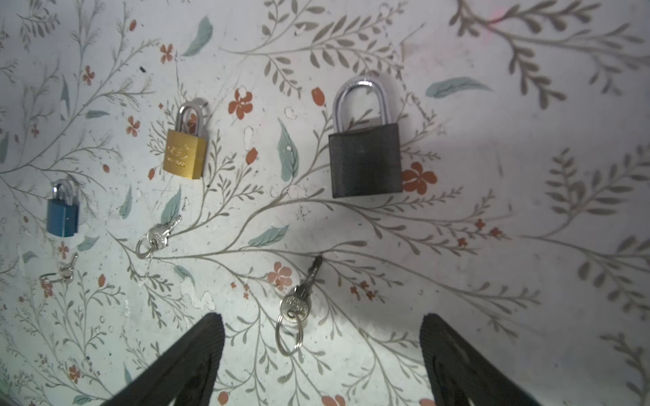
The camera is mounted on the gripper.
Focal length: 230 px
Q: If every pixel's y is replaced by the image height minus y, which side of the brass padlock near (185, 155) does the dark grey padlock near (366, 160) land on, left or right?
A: right
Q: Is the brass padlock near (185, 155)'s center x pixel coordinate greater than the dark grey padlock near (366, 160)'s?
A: no
